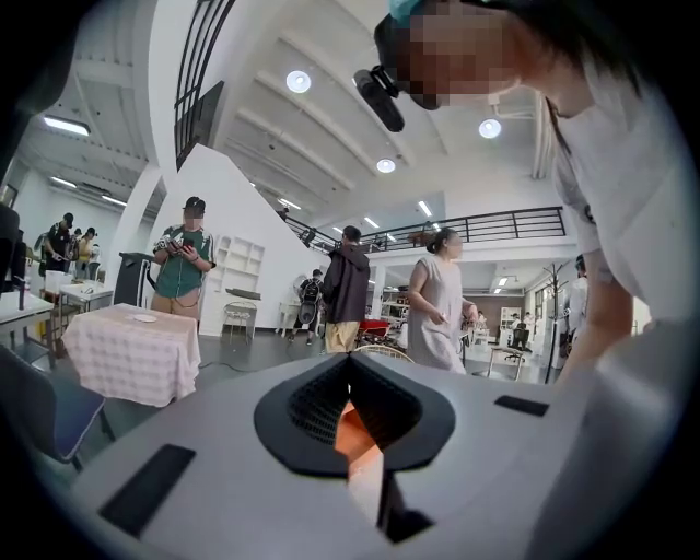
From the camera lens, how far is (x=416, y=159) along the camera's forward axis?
456.6cm

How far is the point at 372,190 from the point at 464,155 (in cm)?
327.3

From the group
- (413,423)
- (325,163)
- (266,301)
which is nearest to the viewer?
(413,423)

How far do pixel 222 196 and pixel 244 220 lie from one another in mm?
689

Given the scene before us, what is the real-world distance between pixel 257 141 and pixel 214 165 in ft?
8.791

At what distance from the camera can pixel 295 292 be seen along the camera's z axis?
14.360 feet

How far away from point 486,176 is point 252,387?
5829 millimetres

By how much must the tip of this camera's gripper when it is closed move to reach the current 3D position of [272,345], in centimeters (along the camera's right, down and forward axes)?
(-146.3, 129.4, 277.6)

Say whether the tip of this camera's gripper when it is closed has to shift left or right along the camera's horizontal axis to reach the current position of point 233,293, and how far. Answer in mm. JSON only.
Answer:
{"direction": "left", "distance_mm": 2292}

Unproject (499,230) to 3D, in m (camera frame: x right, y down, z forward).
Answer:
(3.890, -1.170, 3.283)

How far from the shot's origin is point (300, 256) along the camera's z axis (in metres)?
4.474

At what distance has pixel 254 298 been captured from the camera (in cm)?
311.8

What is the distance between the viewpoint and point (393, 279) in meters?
6.058

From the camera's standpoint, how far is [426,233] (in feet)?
15.790

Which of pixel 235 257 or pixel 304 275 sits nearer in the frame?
pixel 235 257

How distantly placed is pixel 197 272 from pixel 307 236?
5.208 meters

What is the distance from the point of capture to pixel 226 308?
267.3 cm

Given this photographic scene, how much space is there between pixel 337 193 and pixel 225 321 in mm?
6190

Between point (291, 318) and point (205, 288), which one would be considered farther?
point (291, 318)

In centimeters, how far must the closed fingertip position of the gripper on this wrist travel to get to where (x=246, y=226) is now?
396.2

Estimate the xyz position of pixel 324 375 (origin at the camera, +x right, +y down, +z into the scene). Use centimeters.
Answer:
(-1.3, 5.3, 7.9)

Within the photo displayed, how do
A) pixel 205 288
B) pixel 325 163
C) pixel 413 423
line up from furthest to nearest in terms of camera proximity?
pixel 325 163, pixel 205 288, pixel 413 423

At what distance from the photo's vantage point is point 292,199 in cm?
653.8

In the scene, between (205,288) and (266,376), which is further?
(205,288)

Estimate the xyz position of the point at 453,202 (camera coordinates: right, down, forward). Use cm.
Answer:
(298.3, -206.8, 399.2)

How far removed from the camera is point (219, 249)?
2770 mm

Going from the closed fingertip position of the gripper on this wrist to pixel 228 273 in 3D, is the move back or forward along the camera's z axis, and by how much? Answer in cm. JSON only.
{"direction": "forward", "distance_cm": 283.8}
